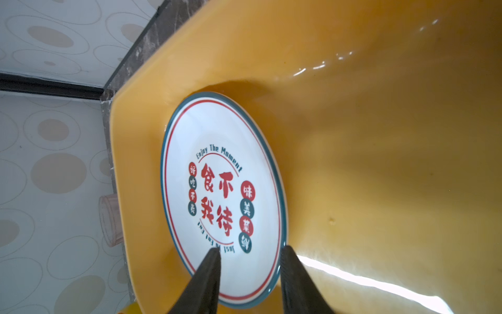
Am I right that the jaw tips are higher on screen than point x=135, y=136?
No
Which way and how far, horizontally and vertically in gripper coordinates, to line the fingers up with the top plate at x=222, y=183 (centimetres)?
Left 2.8 centimetres, down 2.1 centimetres
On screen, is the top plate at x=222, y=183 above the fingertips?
Yes
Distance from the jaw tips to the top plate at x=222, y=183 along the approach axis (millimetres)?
92 millimetres
